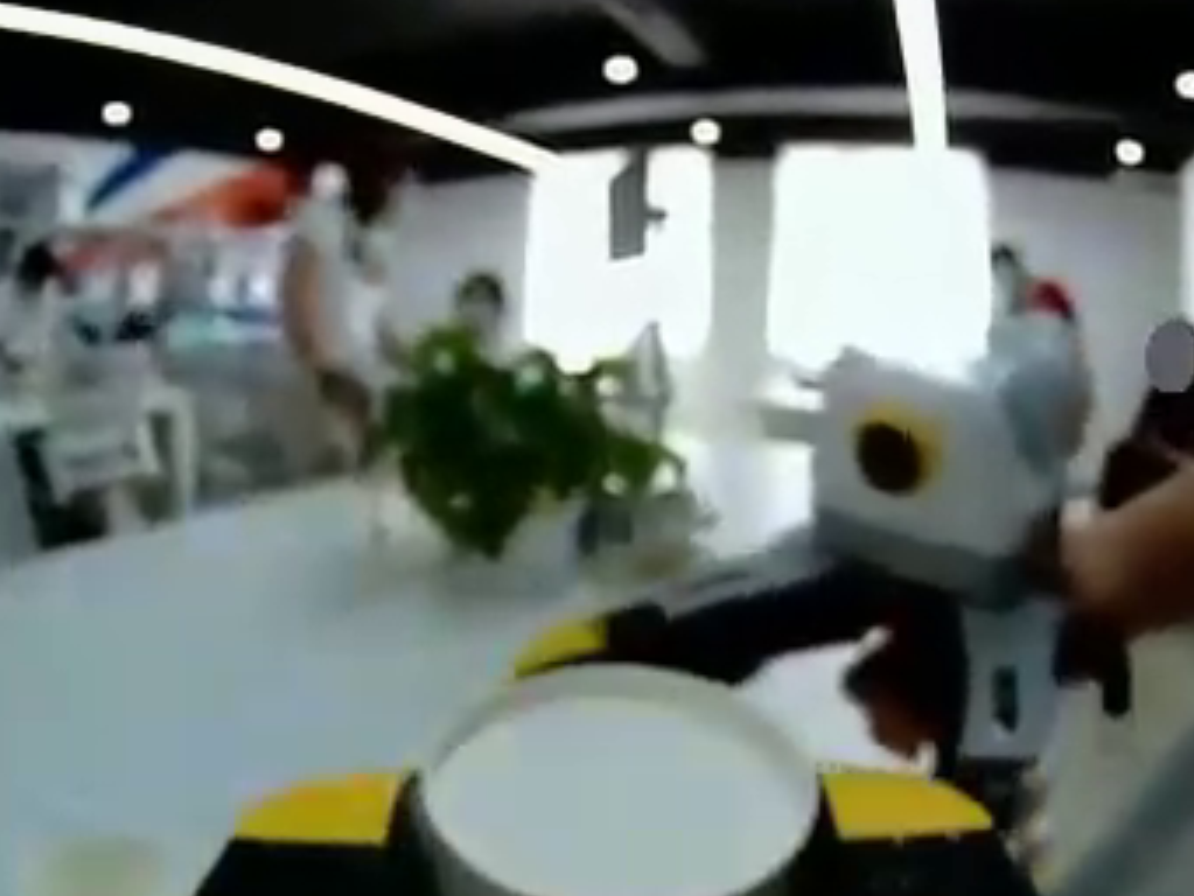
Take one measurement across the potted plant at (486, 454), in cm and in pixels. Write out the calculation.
True span ≈ 26.2 cm
Edge pixels: (421, 506), (600, 365)
Span in pixels = √((600 − 421)² + (506 − 365)²) = 228 px
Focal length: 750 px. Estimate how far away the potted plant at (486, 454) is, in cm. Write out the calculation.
Distance from the camera = focal length × true span / span in pixels = 750 × 26.2 / 228 = 86.2 cm
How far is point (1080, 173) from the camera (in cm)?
411.0
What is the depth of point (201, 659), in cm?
62.8
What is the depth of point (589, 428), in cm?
82.5
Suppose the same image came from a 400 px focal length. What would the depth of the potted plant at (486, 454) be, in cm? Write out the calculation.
Distance from the camera = focal length × true span / span in pixels = 400 × 26.2 / 228 = 46.0 cm
